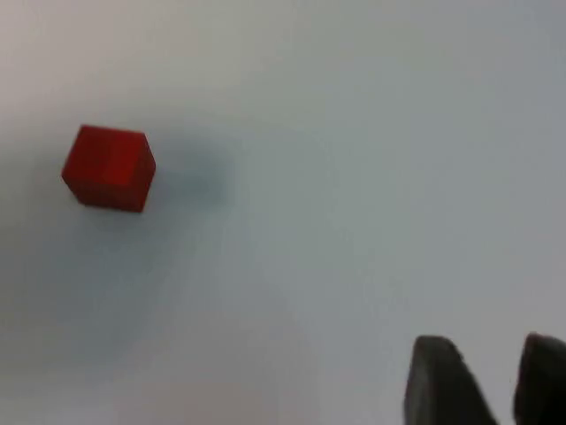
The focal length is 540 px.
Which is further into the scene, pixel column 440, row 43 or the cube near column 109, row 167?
pixel column 440, row 43
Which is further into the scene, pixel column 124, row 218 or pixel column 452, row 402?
pixel column 124, row 218
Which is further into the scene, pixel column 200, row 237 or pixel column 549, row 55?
pixel column 549, row 55
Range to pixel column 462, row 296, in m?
0.402 meters
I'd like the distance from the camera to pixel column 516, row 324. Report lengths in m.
0.393 meters
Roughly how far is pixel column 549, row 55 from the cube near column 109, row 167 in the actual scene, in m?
0.408 meters
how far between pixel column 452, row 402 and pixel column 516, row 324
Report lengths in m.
0.337 meters
